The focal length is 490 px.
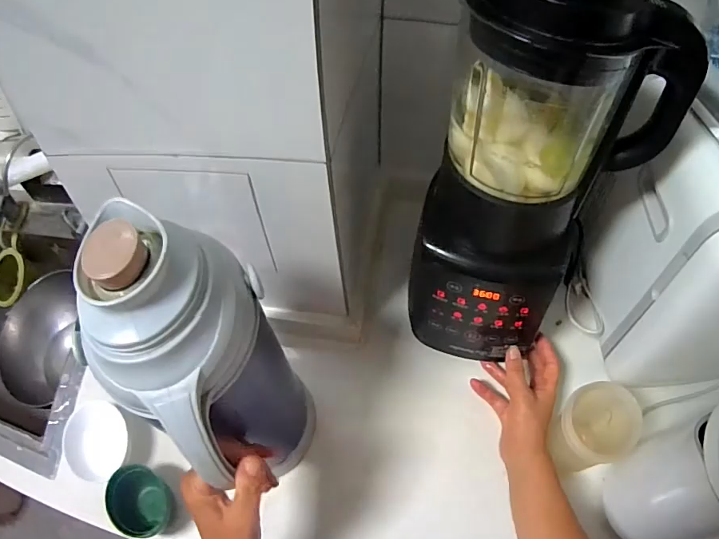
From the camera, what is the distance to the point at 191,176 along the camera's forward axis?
652mm

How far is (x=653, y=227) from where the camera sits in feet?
1.48

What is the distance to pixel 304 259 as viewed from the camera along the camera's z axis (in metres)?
0.57

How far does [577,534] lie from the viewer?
373mm

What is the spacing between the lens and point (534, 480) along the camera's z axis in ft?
1.46

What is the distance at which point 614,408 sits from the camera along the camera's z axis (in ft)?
1.58

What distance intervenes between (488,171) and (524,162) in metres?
0.03

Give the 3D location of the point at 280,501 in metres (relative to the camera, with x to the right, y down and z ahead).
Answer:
(-0.107, 0.279, 0.549)

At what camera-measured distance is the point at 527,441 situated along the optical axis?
48.5 centimetres

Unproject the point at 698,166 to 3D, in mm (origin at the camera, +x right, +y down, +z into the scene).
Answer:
(325, -107, 390)

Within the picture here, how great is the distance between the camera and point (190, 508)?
35.0 cm

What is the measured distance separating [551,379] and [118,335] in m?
0.47

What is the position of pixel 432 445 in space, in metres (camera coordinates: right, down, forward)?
(0.084, 0.215, 0.568)

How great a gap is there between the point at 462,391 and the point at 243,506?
13.69 inches

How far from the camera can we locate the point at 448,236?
20.71 inches
